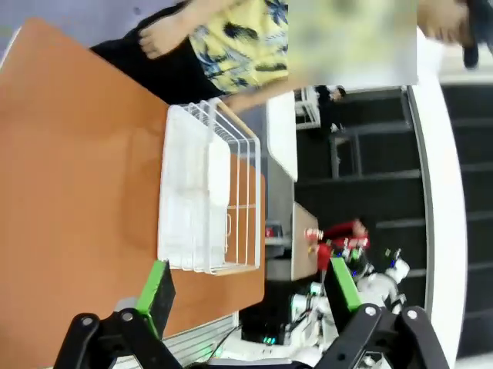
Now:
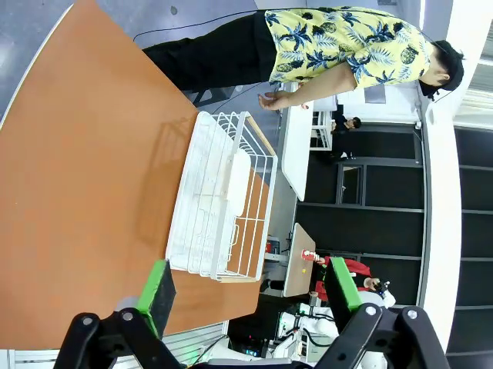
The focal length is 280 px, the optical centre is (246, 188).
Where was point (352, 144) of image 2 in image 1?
[340, 115]
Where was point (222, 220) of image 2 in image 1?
[207, 212]
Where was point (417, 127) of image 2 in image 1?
[402, 90]
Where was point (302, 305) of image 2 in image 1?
[313, 285]
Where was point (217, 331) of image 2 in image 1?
[228, 324]
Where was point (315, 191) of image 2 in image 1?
[309, 168]
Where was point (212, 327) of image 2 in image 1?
[220, 321]
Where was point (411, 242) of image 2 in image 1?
[413, 206]
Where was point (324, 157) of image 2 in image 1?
[314, 132]
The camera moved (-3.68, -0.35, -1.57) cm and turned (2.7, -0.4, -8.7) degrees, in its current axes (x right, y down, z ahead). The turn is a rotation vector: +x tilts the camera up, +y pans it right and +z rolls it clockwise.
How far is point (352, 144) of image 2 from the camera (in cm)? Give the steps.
Match in image 1: (340, 115)
Lens distortion: too large to triangulate
Depth ≈ 542.4 cm
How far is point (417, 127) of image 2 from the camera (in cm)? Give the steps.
Match in image 1: (402, 90)
Lens distortion: too large to triangulate
Depth ≈ 501.9 cm
